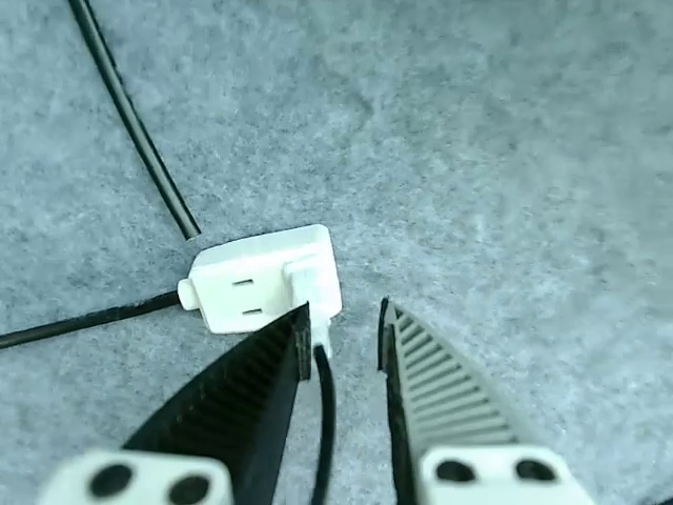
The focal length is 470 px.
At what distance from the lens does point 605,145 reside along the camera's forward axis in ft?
0.54

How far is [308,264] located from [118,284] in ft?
0.25

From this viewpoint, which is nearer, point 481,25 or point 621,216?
point 481,25

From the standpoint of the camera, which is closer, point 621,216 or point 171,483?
point 171,483

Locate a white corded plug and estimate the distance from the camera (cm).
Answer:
(308, 283), 14.5 cm

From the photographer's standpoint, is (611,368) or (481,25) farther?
(611,368)

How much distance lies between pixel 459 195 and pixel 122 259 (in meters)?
0.12

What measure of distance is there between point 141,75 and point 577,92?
139mm

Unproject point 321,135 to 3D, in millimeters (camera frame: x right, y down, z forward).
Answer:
(-5, -38, 157)

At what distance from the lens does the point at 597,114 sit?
159 mm

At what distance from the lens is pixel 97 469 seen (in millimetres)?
72

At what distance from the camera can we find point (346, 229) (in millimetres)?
172

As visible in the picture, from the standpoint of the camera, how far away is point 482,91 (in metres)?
0.15

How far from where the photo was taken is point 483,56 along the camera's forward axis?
0.489ft

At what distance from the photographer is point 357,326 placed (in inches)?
7.41

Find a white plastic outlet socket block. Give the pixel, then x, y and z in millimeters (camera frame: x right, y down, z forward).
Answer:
[247,285], at (-30, 11, 160)

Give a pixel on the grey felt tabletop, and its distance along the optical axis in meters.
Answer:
(506, 158), 0.164 meters

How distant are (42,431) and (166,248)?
10.4 cm

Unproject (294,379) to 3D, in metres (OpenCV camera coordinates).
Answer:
(-0.011, 0.032, 0.119)

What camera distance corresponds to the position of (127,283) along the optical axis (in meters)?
0.18
